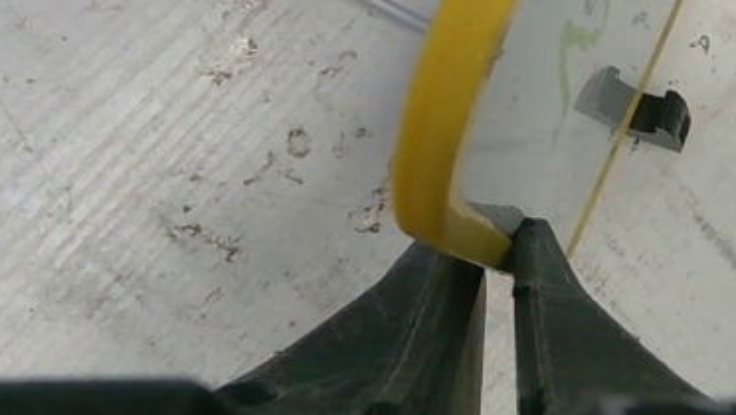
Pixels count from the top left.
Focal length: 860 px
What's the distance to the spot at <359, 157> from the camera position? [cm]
27.8 centimetres
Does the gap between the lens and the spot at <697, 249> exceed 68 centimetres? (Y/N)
N
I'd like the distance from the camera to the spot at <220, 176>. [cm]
27.3 centimetres
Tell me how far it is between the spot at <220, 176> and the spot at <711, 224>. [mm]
168 millimetres
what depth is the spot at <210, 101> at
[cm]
27.2 centimetres
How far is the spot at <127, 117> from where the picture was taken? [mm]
270 millimetres
